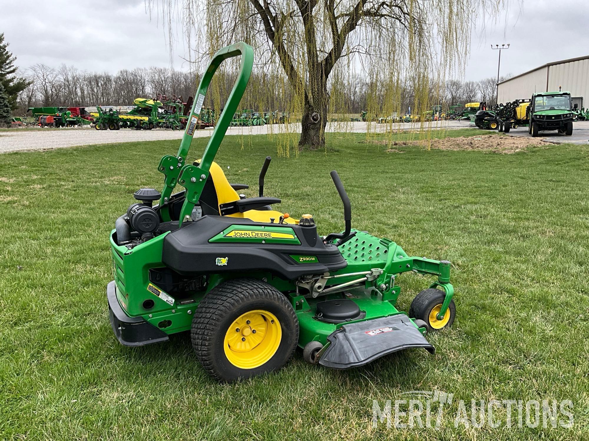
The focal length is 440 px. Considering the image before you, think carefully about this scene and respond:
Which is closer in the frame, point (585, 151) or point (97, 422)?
point (97, 422)

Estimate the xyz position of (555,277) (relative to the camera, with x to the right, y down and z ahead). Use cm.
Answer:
(244, 53, 409)

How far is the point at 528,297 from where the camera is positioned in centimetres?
369

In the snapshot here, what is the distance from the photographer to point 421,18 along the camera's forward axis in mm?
7820

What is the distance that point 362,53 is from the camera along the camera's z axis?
8.45m

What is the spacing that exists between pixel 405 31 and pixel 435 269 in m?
6.58

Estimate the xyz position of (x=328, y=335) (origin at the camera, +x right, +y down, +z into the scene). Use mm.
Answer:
(204, 695, 2643)

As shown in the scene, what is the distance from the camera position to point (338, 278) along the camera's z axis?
295 centimetres

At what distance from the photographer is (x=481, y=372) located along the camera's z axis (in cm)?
262

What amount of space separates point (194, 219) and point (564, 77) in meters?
56.9

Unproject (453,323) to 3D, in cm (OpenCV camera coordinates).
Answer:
(119, 78, 328)

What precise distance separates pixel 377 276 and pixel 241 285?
110 centimetres

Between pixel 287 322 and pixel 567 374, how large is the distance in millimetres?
1679

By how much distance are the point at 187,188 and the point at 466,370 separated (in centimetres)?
198

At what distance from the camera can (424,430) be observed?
7.09 ft

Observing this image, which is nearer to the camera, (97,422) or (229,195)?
(97,422)

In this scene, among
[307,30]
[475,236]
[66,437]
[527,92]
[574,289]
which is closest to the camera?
[66,437]

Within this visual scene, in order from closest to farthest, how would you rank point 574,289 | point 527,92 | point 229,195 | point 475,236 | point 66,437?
point 66,437
point 229,195
point 574,289
point 475,236
point 527,92

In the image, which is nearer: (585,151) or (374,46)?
(374,46)

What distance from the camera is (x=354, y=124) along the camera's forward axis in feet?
36.3

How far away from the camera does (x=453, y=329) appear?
3217 millimetres

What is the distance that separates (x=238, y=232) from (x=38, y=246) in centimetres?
361

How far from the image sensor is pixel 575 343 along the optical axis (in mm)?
2939
